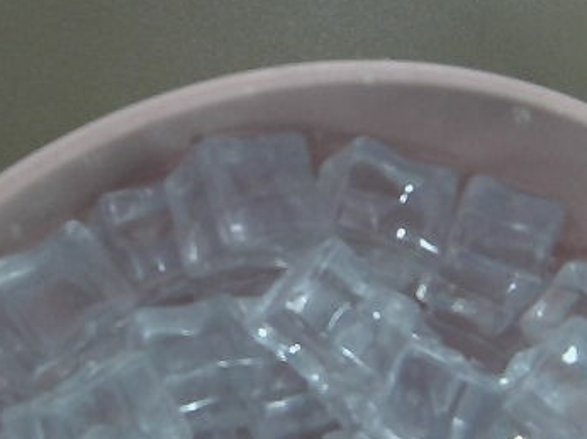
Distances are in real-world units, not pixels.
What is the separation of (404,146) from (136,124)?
6.0 centimetres

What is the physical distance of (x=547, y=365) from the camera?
0.163 m

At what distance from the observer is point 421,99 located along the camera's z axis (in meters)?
0.130

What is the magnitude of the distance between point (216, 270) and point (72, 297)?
28 millimetres

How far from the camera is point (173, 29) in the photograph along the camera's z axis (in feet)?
0.701

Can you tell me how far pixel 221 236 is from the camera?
0.495ft

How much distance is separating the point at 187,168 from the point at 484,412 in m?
0.077

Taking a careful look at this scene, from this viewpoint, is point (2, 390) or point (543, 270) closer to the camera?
point (2, 390)

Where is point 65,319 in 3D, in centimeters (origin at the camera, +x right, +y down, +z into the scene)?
(-4.3, 1.9, 14.5)

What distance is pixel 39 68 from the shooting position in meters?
0.205

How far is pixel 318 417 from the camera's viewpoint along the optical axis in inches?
6.35

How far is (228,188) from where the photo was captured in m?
0.149

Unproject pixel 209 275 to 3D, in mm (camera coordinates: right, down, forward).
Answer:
(-16, 11, 153)

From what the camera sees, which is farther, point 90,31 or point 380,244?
point 90,31

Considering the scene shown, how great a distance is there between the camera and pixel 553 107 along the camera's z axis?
12.9cm

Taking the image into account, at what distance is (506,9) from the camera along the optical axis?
23.7cm

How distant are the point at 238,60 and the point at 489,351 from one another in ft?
0.341

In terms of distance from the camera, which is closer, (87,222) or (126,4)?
(87,222)

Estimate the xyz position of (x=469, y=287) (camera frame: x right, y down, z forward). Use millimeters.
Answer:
(36, 14, 165)

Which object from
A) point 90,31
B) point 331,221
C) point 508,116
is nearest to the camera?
point 508,116

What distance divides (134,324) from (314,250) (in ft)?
0.124

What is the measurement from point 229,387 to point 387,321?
3.4 cm

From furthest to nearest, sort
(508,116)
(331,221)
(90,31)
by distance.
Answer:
(90,31)
(331,221)
(508,116)
